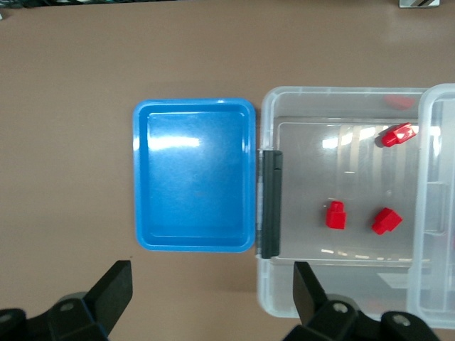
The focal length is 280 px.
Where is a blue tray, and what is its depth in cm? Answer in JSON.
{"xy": [195, 149], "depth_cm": 62.1}
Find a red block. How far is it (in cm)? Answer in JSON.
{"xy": [387, 219], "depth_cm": 58.1}
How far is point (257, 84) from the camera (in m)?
0.60
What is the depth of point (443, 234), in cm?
43.4
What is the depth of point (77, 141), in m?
0.63
